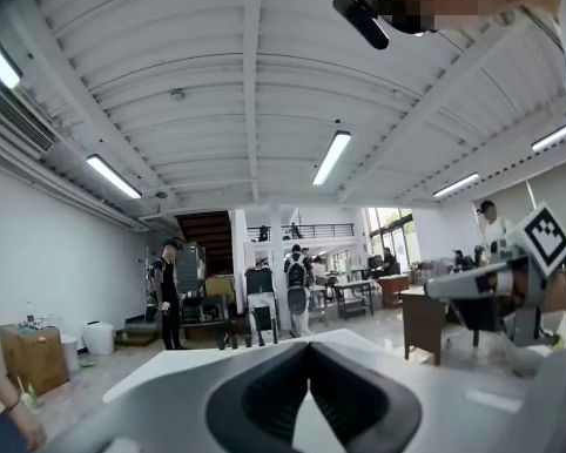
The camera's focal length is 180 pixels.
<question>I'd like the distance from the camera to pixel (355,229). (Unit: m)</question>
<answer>5.469 m.</answer>
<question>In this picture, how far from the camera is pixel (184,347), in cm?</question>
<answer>246.3 cm.</answer>
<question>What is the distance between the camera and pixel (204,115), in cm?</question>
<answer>189.9 cm.</answer>
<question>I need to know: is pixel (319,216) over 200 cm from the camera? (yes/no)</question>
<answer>Yes.</answer>
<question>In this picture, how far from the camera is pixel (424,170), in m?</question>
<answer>3.052 m.</answer>
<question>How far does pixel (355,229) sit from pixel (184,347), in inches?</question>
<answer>214.6 in.</answer>
